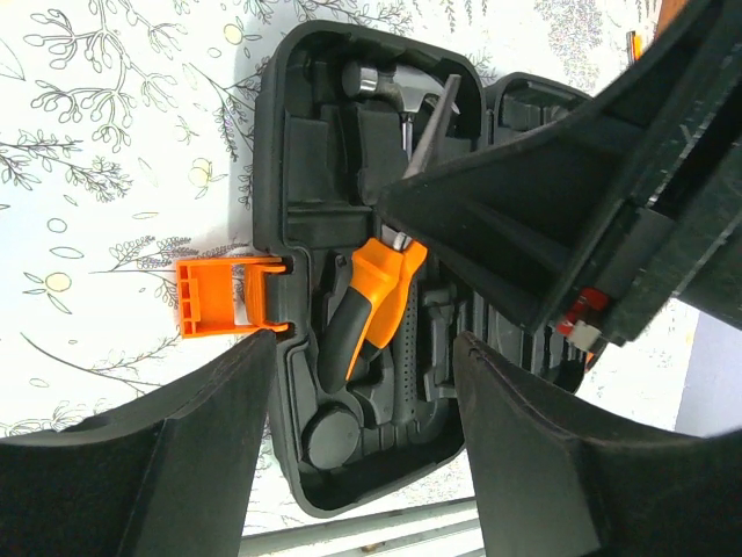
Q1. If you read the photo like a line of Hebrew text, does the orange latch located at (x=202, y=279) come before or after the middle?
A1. after

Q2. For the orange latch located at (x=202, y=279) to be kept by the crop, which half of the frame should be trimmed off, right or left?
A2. right

